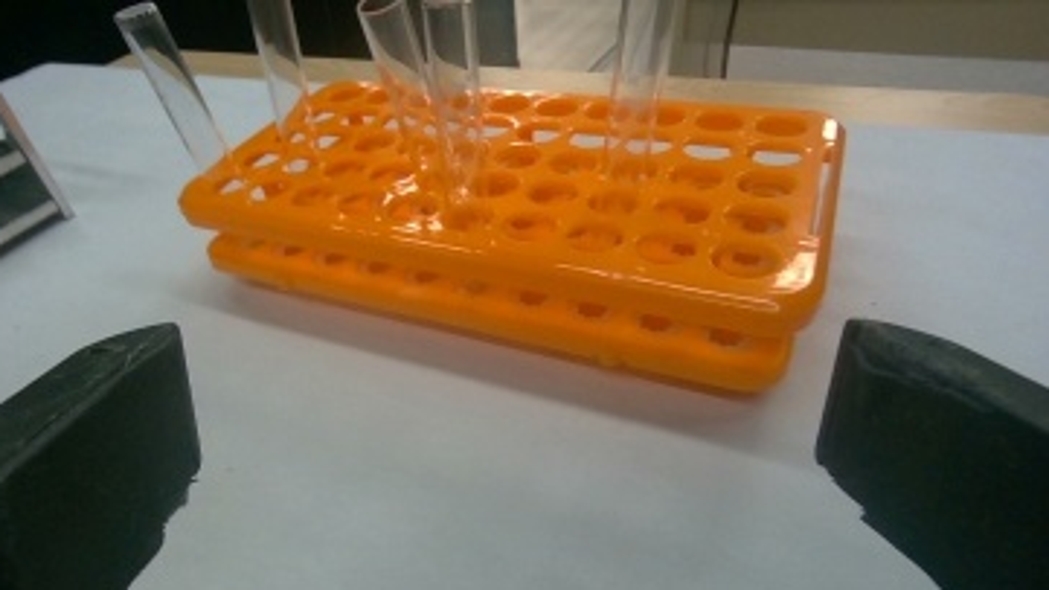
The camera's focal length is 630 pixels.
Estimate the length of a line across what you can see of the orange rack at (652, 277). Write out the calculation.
Real span: about 23.1 cm
Opposite edges: (211, 171), (827, 259)
Apparent span = sqrt((827 - 211)^2 + (259 - 171)^2) = 622 px
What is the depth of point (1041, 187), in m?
0.273
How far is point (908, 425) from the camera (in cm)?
7.2
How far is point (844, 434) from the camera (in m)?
0.080
